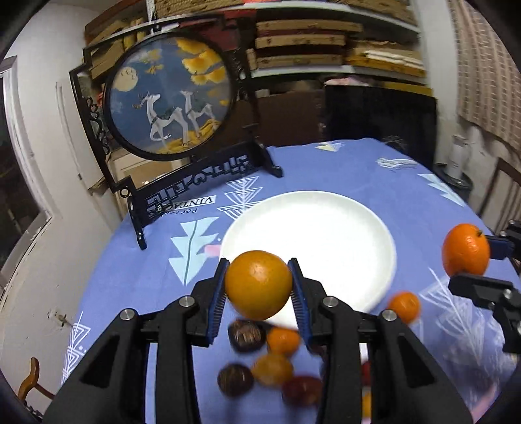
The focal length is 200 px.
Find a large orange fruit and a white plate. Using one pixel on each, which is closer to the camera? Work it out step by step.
Large orange fruit: pixel (257, 279), depth: about 9.0 cm
White plate: pixel (341, 245), depth: about 29.0 cm
Depths: 9.0 < 29.0
Closer: large orange fruit
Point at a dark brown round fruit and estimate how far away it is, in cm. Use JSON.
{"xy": [234, 379], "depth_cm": 15.2}
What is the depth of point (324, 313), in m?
0.071
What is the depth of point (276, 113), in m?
1.061
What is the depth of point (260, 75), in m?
0.952
